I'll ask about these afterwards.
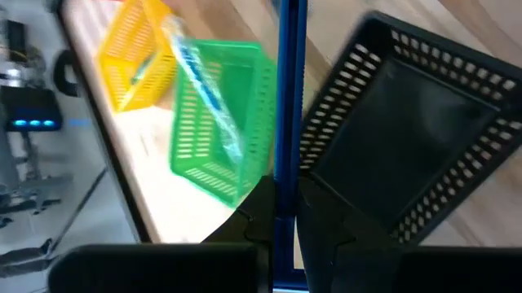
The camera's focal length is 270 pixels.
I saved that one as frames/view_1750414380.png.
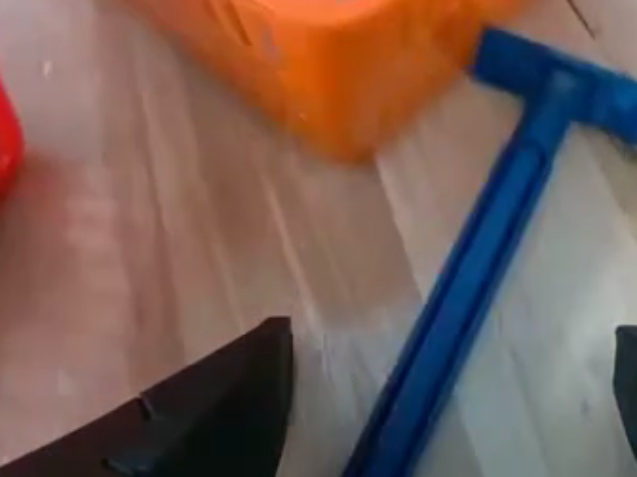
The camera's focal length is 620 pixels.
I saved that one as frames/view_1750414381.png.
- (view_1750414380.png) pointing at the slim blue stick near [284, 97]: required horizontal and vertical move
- 0.1in left, 1.6in up.
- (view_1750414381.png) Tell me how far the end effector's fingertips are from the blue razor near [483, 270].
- 0.7in.
